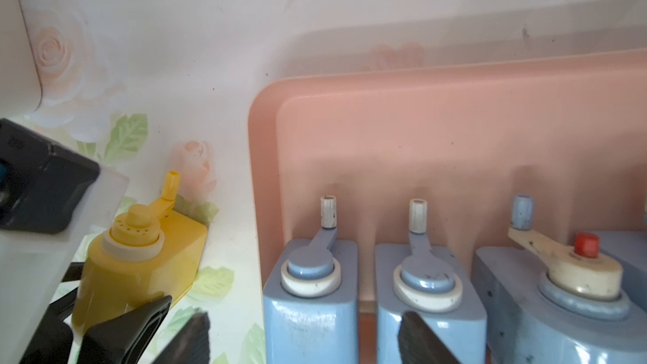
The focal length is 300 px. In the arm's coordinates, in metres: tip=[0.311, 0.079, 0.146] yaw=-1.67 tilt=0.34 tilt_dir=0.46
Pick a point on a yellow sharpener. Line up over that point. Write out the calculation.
Yellow sharpener: pixel (142, 262)
Where the gripper would land: (336, 200)
Gap right in the image ≈ -0.114 m
Gap up in the image ≈ -0.027 m
Image right, in the arm's axes = (cos(yaw), sin(yaw)) = (cos(-1.67), sin(-1.67)) = (-0.099, -0.995)
Image up, in the arm's axes = (-sin(yaw), cos(yaw)) = (0.995, -0.099)
Move = gap right * image right + gap up * image up = -0.114 * (-0.099, -0.995) + (-0.027) * (0.995, -0.099) = (-0.016, 0.116) m
Target = tip + move = (0.311, 0.079) + (-0.016, 0.116) = (0.295, 0.195) m
Distance to move = sqrt((-0.016)^2 + 0.116^2) = 0.117 m
Lined up before moving (within 0.02 m)? 0.117 >= 0.02, so no
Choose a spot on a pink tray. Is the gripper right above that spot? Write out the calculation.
Pink tray: pixel (566, 129)
Where the gripper would land: (336, 200)
Gap right in the image ≈ 0.145 m
Gap up in the image ≈ 0.050 m
Image right, in the arm's axes = (cos(yaw), sin(yaw)) = (cos(-1.67), sin(-1.67)) = (-0.099, -0.995)
Image up, in the arm's axes = (-sin(yaw), cos(yaw)) = (0.995, -0.099)
Move = gap right * image right + gap up * image up = 0.145 * (-0.099, -0.995) + 0.050 * (0.995, -0.099) = (0.035, -0.149) m
Target = tip + move = (0.311, 0.079) + (0.035, -0.149) = (0.346, -0.070) m
Distance to move = sqrt(0.035^2 + (-0.149)^2) = 0.153 m
Lined up (within 0.02 m)? 0.153 >= 0.02, so no
